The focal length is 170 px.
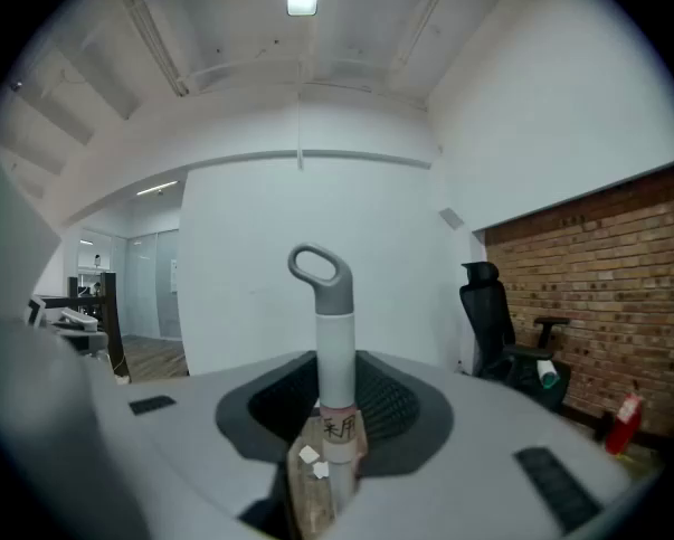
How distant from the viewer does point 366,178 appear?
1276mm

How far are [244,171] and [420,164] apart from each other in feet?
5.15

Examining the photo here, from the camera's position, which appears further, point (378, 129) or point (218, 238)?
point (378, 129)

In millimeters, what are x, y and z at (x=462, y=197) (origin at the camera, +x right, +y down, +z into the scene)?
(1104, -636, 1214)

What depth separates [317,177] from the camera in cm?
121.6

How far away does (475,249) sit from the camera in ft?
4.00

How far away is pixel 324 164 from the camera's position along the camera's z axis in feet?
4.04

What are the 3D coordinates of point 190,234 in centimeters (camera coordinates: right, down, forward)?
(-112.3, -26.7, 104.5)

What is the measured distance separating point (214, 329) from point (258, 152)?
138.2 centimetres

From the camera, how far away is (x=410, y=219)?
1.31 m

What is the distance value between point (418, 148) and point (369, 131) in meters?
0.51

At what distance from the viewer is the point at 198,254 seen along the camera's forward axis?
105.1cm

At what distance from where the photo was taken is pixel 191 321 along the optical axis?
39.84 inches

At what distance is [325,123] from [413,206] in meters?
1.06

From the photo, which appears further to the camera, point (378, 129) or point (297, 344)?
point (378, 129)

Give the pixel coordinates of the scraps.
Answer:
(307, 456)

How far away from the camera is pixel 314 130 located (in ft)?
3.85
